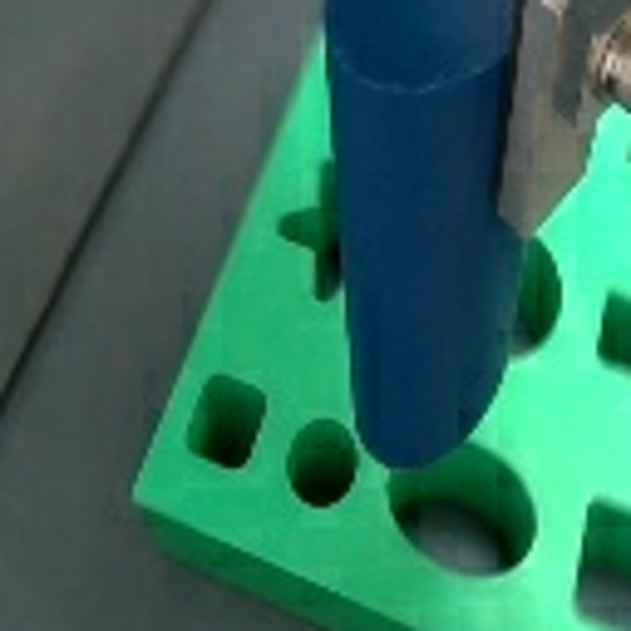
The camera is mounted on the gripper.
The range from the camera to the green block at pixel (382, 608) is 27.0 cm.
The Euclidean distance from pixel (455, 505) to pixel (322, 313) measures 8.4 cm.
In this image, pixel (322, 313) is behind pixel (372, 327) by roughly 15.4 cm.
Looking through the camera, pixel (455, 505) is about 32.7 cm away.
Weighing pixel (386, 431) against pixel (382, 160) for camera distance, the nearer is pixel (382, 160).
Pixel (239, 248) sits 33.2 cm from the camera.
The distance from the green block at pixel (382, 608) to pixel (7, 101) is 24.5 cm.
